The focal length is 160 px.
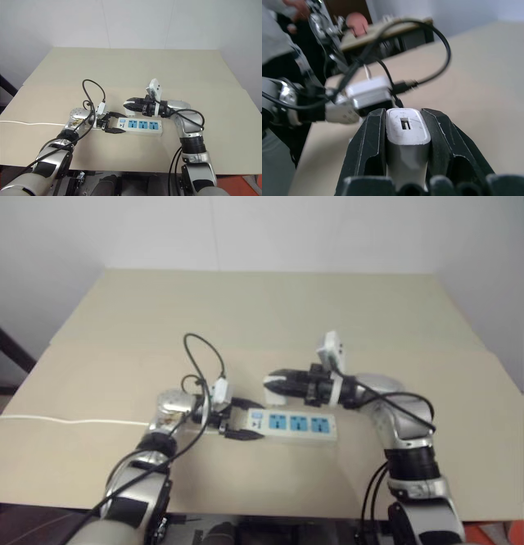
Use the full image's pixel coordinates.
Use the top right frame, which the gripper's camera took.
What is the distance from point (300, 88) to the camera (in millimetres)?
268

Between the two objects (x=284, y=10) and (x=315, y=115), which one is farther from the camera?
(x=284, y=10)

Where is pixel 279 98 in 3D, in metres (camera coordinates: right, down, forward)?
(-0.175, 0.001, 0.251)

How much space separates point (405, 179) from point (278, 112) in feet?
0.786

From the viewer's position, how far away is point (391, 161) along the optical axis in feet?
0.254

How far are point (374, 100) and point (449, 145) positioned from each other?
119 millimetres

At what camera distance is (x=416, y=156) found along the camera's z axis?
7.5cm

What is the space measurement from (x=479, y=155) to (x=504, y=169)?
0.594ft

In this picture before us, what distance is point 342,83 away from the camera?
0.630 ft

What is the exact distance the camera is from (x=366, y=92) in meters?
0.172

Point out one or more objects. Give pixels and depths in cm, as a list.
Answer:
- white charger (406, 135): 7.7 cm

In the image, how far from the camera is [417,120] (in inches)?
3.45

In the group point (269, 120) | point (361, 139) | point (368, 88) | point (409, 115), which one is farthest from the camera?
point (269, 120)

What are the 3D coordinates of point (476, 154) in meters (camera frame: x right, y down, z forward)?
(0.033, 0.022, 0.061)

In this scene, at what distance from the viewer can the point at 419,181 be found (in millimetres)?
83

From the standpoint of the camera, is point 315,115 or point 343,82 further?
point 315,115

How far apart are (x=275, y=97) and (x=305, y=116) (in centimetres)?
5.3

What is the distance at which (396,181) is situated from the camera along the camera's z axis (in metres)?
0.082
